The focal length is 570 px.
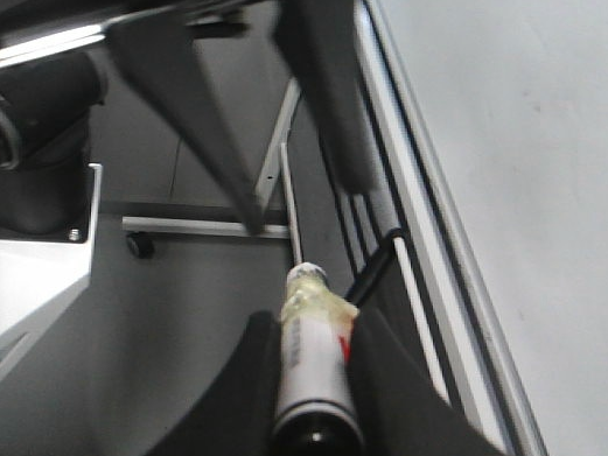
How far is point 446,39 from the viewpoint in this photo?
49.7 cm

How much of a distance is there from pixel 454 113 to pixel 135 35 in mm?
374

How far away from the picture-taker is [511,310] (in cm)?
40.2

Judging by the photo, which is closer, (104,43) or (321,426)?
(321,426)

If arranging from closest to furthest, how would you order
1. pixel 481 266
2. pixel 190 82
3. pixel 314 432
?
pixel 314 432 → pixel 190 82 → pixel 481 266

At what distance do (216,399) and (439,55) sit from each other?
1.583 feet

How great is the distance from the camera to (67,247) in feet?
1.485

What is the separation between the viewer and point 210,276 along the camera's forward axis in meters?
1.313

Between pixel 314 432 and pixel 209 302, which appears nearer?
pixel 314 432

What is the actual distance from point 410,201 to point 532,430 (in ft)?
0.769

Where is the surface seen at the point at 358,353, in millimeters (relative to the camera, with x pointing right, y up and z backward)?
(9, -21, -95)

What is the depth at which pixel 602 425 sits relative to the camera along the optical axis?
1.059ft

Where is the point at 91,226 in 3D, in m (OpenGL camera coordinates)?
(-0.170, 0.001, -0.466)

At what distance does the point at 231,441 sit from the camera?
71mm

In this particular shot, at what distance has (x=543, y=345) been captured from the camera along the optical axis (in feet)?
1.216

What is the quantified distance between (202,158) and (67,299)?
340 mm

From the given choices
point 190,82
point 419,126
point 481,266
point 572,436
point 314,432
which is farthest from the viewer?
point 419,126

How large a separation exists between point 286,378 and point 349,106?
0.104 metres

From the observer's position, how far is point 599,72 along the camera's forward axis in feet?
1.079

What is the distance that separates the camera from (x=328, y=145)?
0.628 ft

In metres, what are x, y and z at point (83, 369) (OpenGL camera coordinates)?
(-0.418, -0.267, -1.121)

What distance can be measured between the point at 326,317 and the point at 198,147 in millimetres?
64

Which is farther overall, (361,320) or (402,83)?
(402,83)
